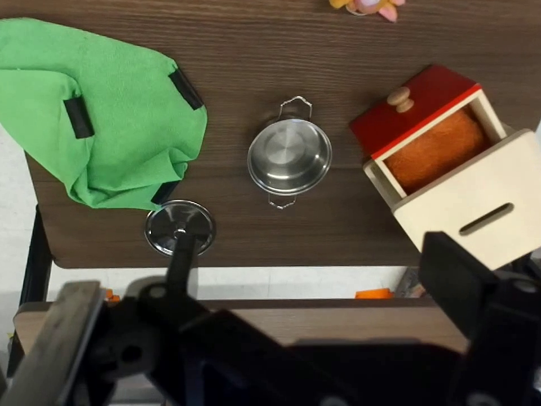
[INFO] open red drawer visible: Yes
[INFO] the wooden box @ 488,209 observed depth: 43.9 cm
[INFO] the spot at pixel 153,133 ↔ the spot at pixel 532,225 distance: 42.1 cm
